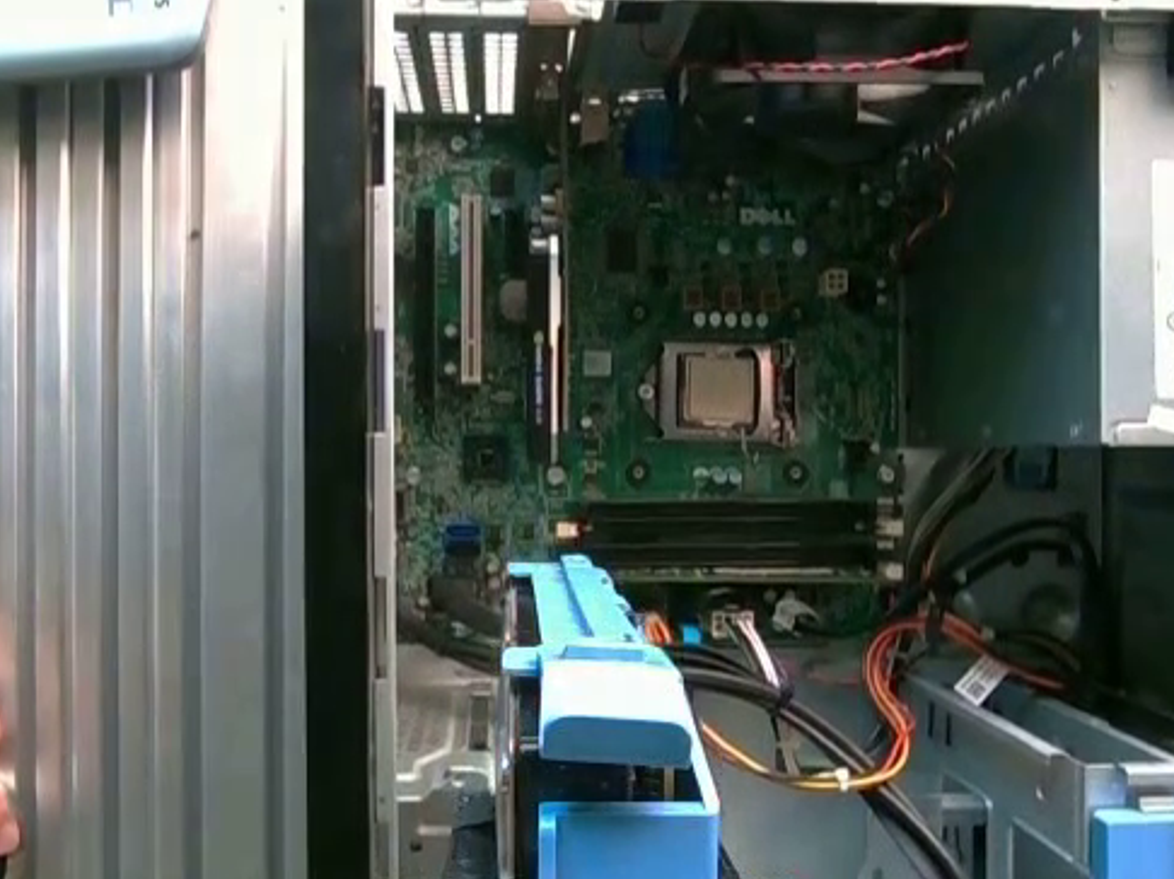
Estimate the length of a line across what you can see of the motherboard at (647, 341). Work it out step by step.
Actual size ≈ 18.8 cm
Opposite edges: (645, 174), (650, 579)
Size in the image = √((650 - 645)² + (579 - 174)²) = 405 px
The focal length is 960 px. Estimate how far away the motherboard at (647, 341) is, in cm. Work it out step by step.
Distance = focal length × actual size / size in the image = 960 × 18.8 / 405 = 44.6 cm
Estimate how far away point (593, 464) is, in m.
0.45
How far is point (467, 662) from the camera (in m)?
0.39
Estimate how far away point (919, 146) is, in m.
0.44
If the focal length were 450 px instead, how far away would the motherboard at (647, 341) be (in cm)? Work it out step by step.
Distance = focal length × actual size / size in the image = 450 × 18.8 / 405 = 20.9 cm
